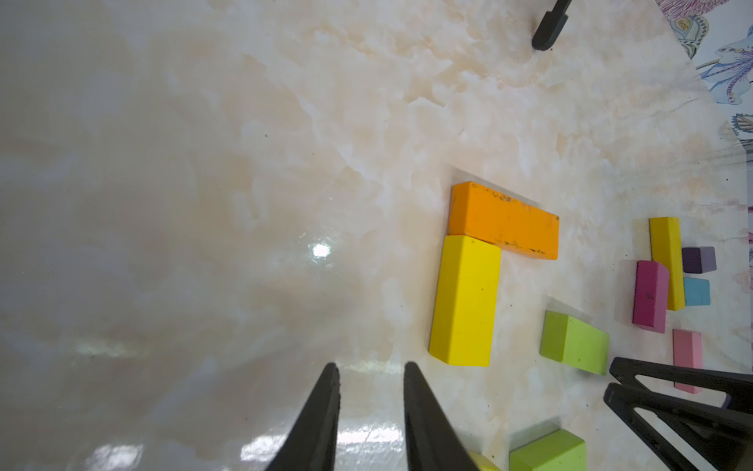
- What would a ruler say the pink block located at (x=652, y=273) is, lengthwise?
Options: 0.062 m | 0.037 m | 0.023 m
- 0.062 m
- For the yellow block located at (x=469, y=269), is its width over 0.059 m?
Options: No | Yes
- No
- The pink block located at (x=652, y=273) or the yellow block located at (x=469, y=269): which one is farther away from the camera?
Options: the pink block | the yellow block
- the pink block
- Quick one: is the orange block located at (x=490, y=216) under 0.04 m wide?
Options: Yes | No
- Yes
